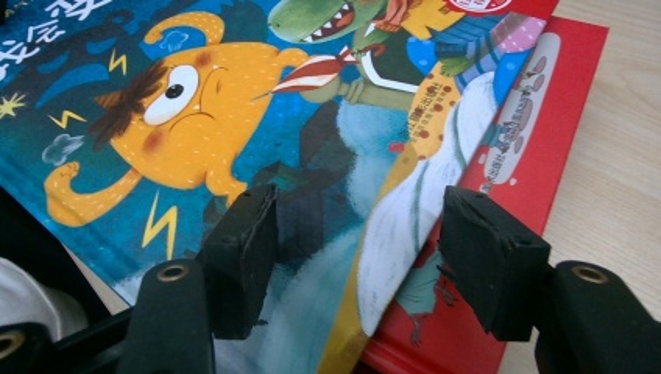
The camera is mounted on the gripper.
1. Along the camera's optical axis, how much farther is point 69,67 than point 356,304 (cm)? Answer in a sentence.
Point 69,67 is 9.6 cm farther back.
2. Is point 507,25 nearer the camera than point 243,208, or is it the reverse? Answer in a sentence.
Point 243,208 is closest.
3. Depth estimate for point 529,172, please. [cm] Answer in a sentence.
I'd estimate 12.5 cm.
